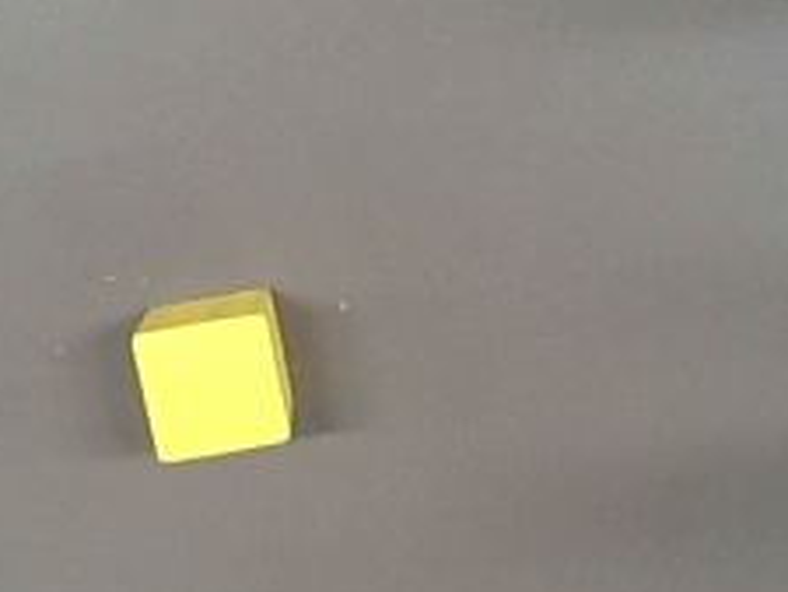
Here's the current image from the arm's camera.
What does the small bright yellow block seen at (208, 355) measure across? I need it in cm. 5.2 cm
Tell me the distance from the camera to the small bright yellow block seen at (208, 355). I need it in cm. 48.5 cm
